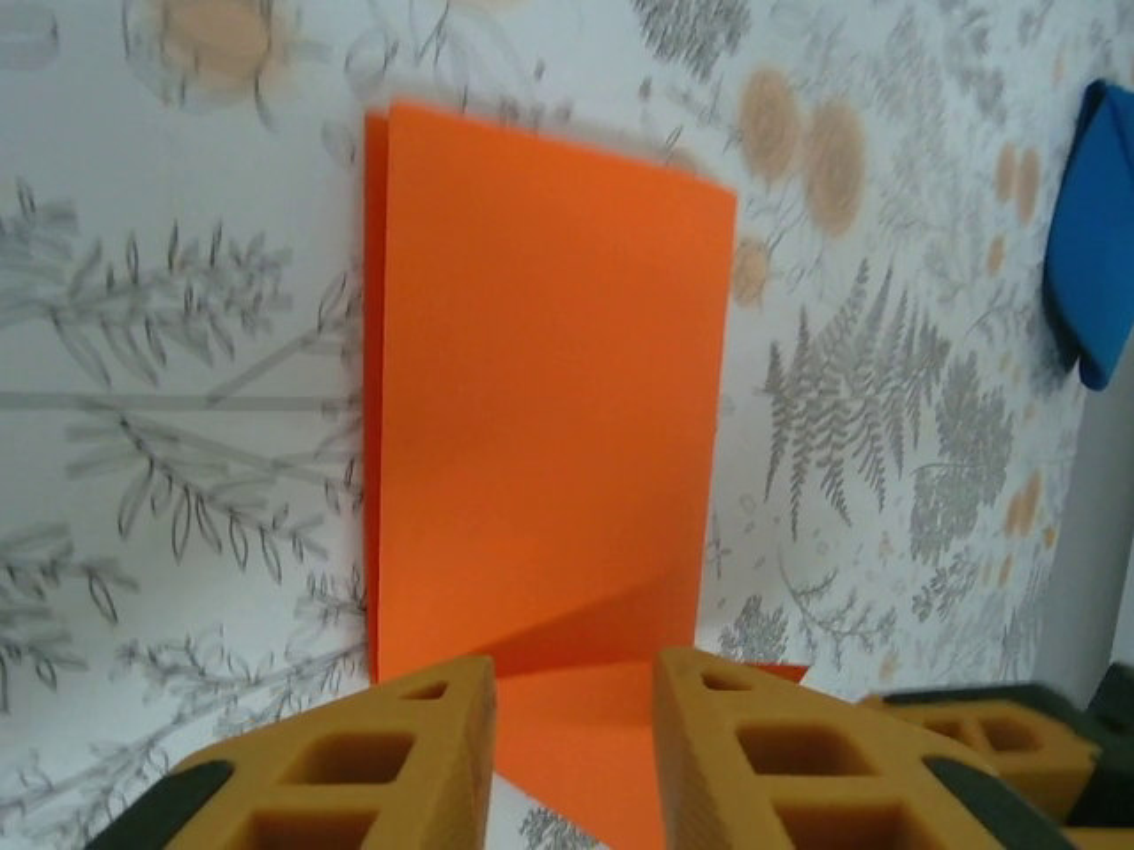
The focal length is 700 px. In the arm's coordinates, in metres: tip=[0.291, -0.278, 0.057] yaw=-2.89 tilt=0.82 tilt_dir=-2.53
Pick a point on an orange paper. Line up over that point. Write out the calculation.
Orange paper: at (550, 275)
Spot straight below the gripper: (395, 589)
Offset right in the picture: about 0.036 m
Offset up in the picture: about 0.055 m
Picture right, in the arm's axes = (cos(yaw), sin(yaw)) = (cos(-2.89), sin(-2.89)) = (-0.969, -0.249)
Picture up, in the arm's axes = (-sin(yaw), cos(yaw)) = (0.249, -0.969)
Move = offset right * picture right + offset up * picture up = 0.036 * (-0.969, -0.249) + 0.055 * (0.249, -0.969) = (-0.021, -0.062) m
Target = tip + move = (0.291, -0.278) + (-0.021, -0.062) = (0.270, -0.340) m
Distance to move = sqrt((-0.021)^2 + (-0.062)^2) = 0.065 m
Lined up to begin with (within 0.02 m)? 0.065 >= 0.02, so no
